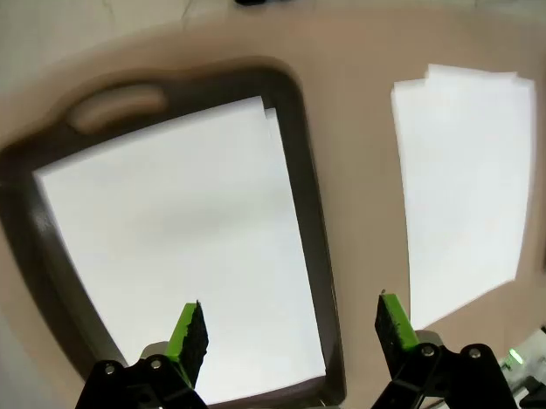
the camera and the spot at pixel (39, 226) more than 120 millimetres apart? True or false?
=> true
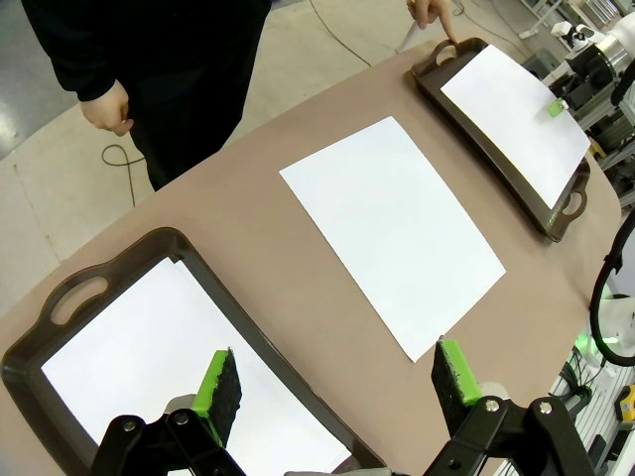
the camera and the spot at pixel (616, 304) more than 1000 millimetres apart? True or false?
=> false
